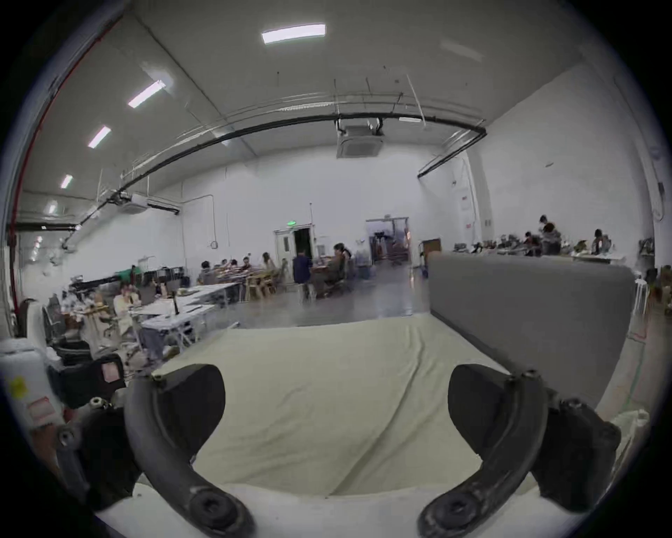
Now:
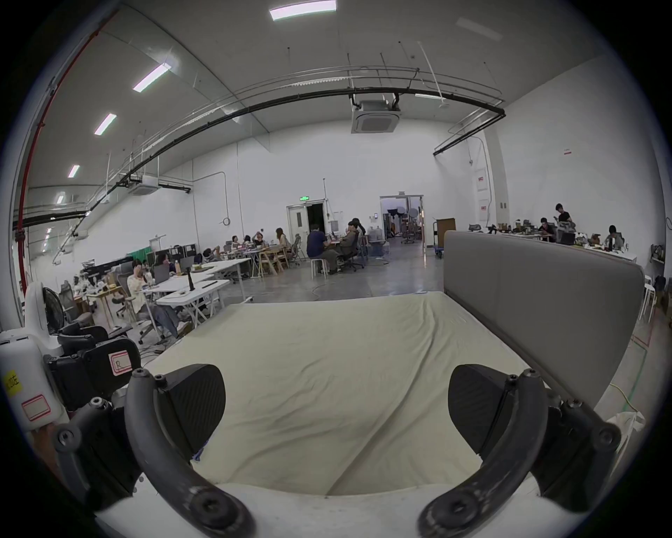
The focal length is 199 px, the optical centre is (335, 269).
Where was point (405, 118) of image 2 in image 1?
[389, 143]
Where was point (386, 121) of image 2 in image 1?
[370, 146]
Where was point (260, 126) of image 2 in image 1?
[248, 151]
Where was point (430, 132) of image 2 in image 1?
[413, 156]
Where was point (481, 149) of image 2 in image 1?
[464, 169]
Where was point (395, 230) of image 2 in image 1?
[382, 253]
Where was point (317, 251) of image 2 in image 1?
[303, 275]
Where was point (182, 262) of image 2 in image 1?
[168, 284]
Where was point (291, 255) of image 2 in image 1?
[277, 279]
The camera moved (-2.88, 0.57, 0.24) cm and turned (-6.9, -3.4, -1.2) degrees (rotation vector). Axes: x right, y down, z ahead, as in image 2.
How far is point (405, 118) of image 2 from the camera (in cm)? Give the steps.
Same point in image 1: (389, 143)
Lens distortion: too large to triangulate
Estimated depth ≈ 589.4 cm
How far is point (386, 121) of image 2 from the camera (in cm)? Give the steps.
Same point in image 1: (370, 146)
Lens distortion: too large to triangulate
Estimated depth ≈ 333.1 cm
